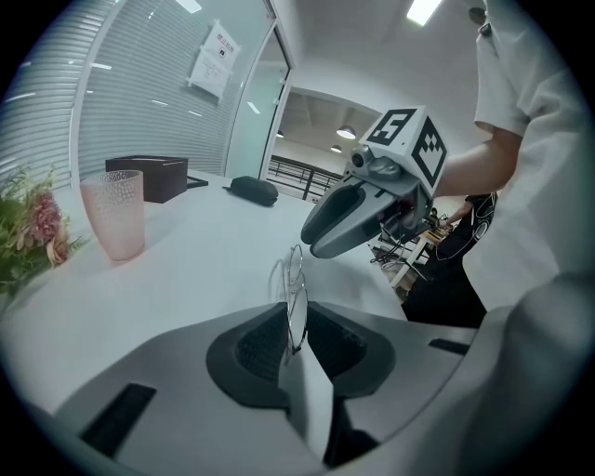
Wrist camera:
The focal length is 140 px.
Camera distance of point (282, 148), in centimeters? I'd say 398 cm.
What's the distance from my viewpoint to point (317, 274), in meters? Somewhere near 0.21 m.
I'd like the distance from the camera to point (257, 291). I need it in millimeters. Its depth is about 150 mm.
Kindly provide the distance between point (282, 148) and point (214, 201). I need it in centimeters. Best guess: 451 cm.
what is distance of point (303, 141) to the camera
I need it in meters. Roughly 3.69 m.
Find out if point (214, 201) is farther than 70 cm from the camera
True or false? false
